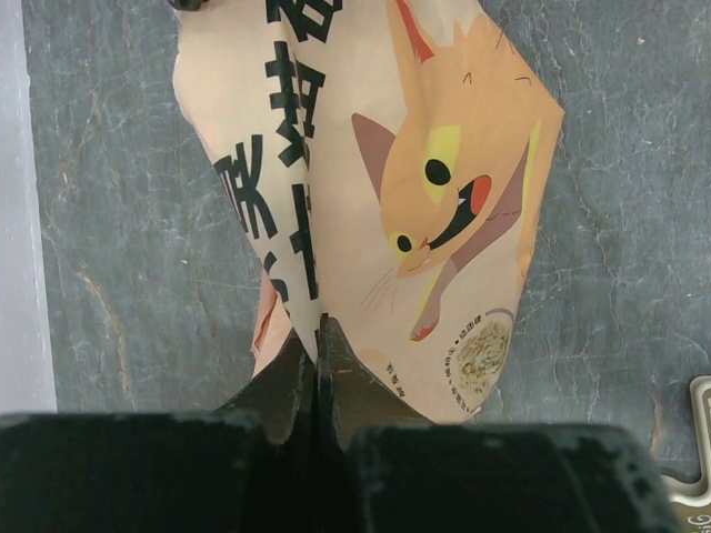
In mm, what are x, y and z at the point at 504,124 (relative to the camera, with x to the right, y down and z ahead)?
(52, -50, 172)

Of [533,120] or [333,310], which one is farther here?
[533,120]

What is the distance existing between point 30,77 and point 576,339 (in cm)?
49.6

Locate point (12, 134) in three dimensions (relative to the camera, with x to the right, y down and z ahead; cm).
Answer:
(-32.8, -12.6, 43.5)

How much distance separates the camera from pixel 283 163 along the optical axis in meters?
0.106

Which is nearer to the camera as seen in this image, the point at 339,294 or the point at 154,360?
the point at 339,294

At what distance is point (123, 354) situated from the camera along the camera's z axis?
431mm

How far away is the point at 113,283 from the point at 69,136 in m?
0.138

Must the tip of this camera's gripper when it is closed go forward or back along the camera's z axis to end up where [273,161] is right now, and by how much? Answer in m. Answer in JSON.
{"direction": "back", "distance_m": 0.043}

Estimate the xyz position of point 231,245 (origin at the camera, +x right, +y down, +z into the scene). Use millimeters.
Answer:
(-92, -15, 349)

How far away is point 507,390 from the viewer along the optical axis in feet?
0.907

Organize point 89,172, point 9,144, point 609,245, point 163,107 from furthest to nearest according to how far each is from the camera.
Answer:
point 9,144
point 89,172
point 163,107
point 609,245

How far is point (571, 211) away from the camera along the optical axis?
0.246 meters

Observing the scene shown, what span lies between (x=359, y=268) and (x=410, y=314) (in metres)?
0.035

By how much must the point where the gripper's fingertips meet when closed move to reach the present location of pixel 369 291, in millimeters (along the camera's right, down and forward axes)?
(16, -11, 5)

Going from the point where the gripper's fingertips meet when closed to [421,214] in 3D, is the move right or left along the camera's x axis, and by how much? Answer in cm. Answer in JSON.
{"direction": "right", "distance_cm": 3.3}

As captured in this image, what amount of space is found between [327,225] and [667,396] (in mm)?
207

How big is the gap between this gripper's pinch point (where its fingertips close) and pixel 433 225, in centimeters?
5.2

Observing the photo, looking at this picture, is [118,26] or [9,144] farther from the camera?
[9,144]

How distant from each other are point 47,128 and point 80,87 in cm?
6.5

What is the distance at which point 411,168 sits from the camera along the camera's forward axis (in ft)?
0.488

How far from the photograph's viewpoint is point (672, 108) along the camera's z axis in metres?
0.221

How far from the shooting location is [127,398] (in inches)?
17.34

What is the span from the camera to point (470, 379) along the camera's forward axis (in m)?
0.217

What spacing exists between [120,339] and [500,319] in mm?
354

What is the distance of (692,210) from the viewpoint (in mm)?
224

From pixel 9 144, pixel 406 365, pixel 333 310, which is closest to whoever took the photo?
pixel 333 310
